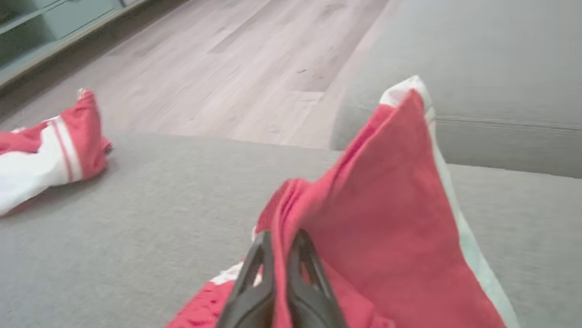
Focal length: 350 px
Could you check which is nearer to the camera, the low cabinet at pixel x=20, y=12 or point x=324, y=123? point x=324, y=123
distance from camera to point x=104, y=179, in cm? 39 cm
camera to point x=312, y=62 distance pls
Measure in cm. 144 cm
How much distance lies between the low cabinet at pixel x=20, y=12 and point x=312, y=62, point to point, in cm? 156 cm
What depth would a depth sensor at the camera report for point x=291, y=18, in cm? 188 cm
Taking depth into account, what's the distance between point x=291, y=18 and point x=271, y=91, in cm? 73 cm
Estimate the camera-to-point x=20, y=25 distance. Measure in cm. 184 cm
